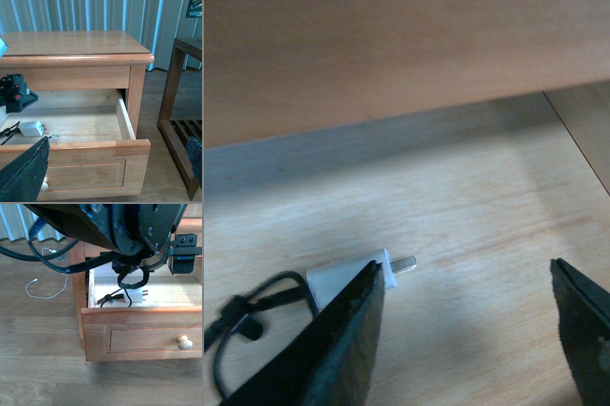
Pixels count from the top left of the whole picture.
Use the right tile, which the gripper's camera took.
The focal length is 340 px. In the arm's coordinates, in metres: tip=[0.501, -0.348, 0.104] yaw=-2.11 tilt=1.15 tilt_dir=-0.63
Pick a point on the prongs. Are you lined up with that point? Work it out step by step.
Prongs: at (405, 263)
Going straight down, the gripper lands at: (396, 365)
Error right in the picture ~ 0.001 m
Error up in the picture ~ 0.067 m
Picture right, in the arm's axes = (cos(yaw), sin(yaw)) = (cos(-2.11), sin(-2.11)) = (-0.513, -0.858)
Picture up, in the arm's axes = (-sin(yaw), cos(yaw)) = (0.858, -0.513)
Move = error right * picture right + error up * picture up = 0.001 * (-0.513, -0.858) + 0.067 * (0.858, -0.513) = (0.057, -0.035) m
Goal = tip + move = (0.501, -0.348) + (0.057, -0.035) = (0.558, -0.383) m
Distance to move = sqrt(0.057**2 + (-0.035)**2) = 0.067 m
Lined up (within 0.02 m)? 0.067 >= 0.02, so no
